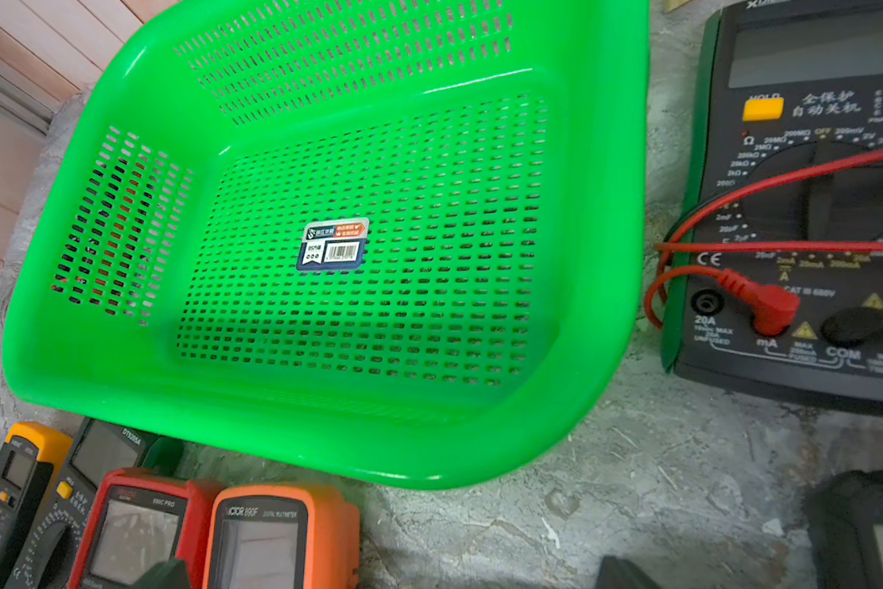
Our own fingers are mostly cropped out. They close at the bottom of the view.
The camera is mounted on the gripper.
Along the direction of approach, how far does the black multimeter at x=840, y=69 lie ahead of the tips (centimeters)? It's 14.1 cm.
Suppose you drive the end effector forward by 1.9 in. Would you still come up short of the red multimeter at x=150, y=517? Yes
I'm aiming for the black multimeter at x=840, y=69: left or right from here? Easy: right.
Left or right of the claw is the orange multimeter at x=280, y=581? Left, that's it.
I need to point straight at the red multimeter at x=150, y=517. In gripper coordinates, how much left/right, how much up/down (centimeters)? Aligning the claw with the red multimeter at x=150, y=517 in the gripper frame takes 13.7 cm to the left and 11.0 cm down.
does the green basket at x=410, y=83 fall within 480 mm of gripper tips Yes
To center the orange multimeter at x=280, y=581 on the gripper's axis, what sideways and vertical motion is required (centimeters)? It's 5.4 cm to the left and 10.0 cm down in the gripper's frame.
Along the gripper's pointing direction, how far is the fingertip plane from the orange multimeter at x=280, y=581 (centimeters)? 7.4 cm from the fingertips.
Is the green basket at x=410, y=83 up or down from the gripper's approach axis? To aim directly at the green basket at x=410, y=83, the end effector must shift, in its own frame, up.
